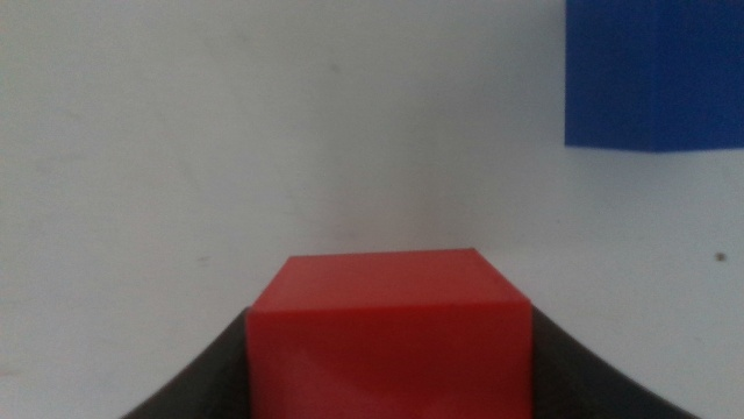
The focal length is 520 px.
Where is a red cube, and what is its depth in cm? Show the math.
Pixel: (391, 332)
Opposite edges: (248, 334), (530, 334)
Size in pixels = 530 - 248 = 282 px
Actual size ≈ 5.3 cm
Depth = focal length * actual size / size in pixels = 520 * 5.3 / 282 = 9.8 cm
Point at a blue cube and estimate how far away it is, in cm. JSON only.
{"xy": [655, 50], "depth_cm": 12.9}
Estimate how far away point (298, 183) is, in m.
0.172
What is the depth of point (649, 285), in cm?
18.3
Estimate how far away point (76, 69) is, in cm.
16.6
